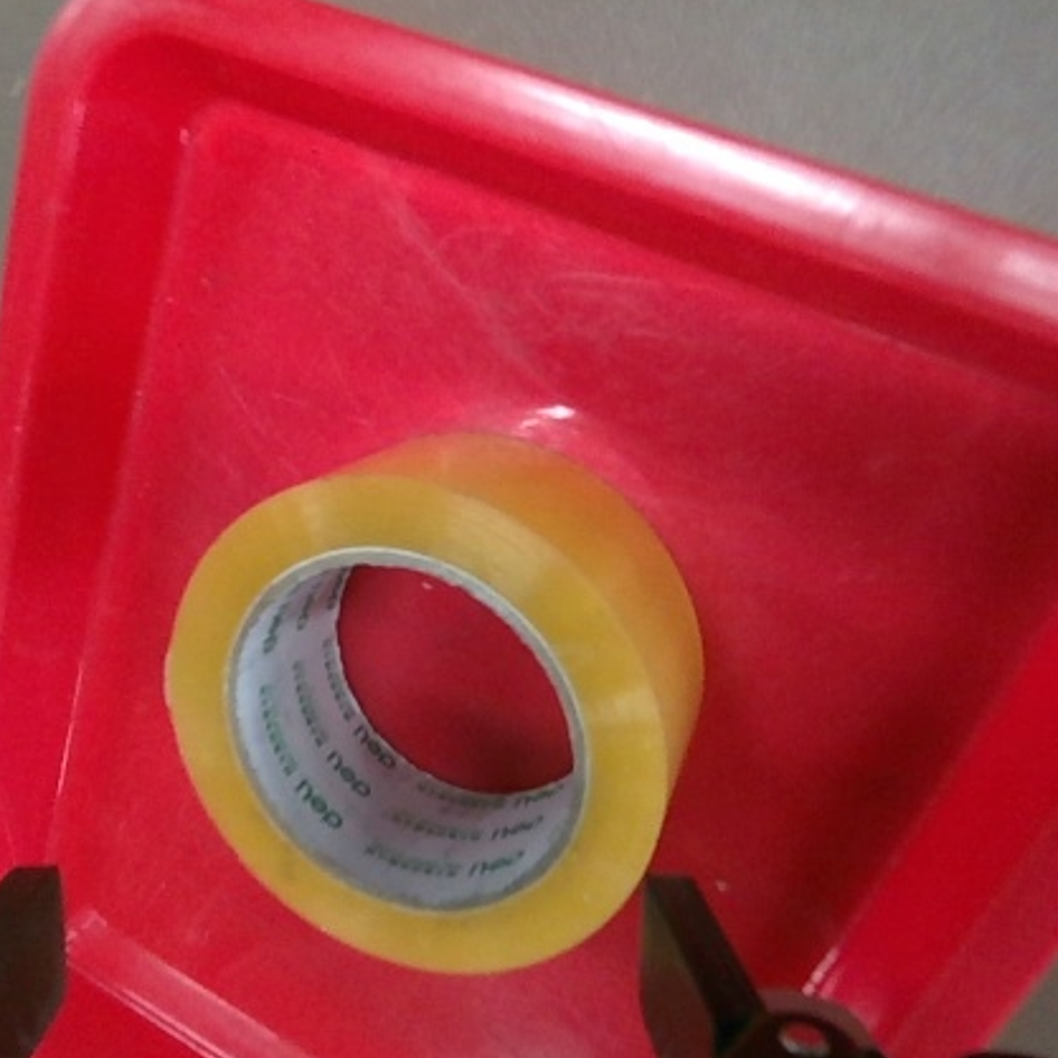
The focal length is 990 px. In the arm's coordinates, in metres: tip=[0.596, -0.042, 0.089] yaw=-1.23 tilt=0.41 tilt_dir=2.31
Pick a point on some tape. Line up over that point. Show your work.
Tape: at (435, 734)
Spot straight below the gripper: (518, 685)
Error right in the picture ~ -0.022 m
Error up in the picture ~ -0.018 m
Picture right, in the arm's axes = (cos(yaw), sin(yaw)) = (cos(-1.23), sin(-1.23)) = (0.334, -0.942)
Picture up, in the arm's axes = (-sin(yaw), cos(yaw)) = (0.942, 0.334)
Move = error right * picture right + error up * picture up = -0.022 * (0.334, -0.942) + (-0.018) * (0.942, 0.334) = (-0.024, 0.015) m
Target = tip + move = (0.596, -0.042) + (-0.024, 0.015) = (0.572, -0.027) m
Distance to move = sqrt((-0.024)**2 + 0.015**2) = 0.028 m
Already lined up (within 0.02 m)? 0.028 >= 0.02, so no
